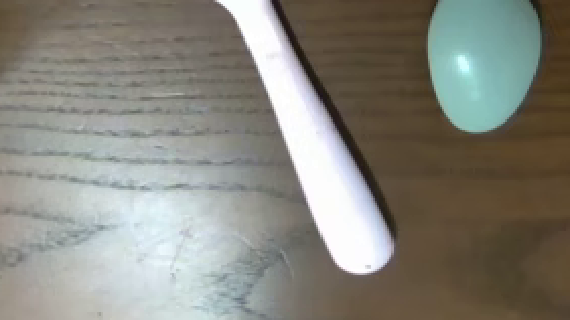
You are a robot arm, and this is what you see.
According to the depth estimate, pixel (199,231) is 0.232 m from the camera.
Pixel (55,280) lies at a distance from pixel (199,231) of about 0.058 m.
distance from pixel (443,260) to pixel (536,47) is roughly 0.081 m
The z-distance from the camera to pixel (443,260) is 0.240 m.
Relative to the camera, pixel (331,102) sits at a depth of 0.215 m.
